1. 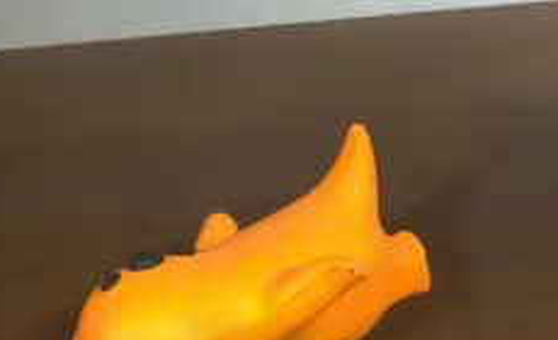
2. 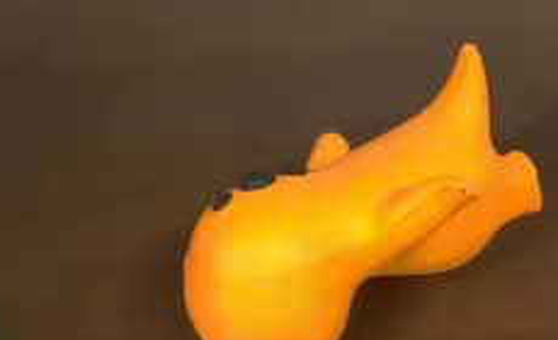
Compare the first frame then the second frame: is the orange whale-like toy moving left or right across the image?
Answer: right
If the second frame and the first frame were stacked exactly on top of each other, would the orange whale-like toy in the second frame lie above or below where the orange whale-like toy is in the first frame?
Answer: above
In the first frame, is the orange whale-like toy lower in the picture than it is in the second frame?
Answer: yes
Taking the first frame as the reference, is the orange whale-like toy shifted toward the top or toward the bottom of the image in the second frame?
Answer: toward the top
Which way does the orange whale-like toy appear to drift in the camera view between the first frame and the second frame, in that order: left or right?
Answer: right
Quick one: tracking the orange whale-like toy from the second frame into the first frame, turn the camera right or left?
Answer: left
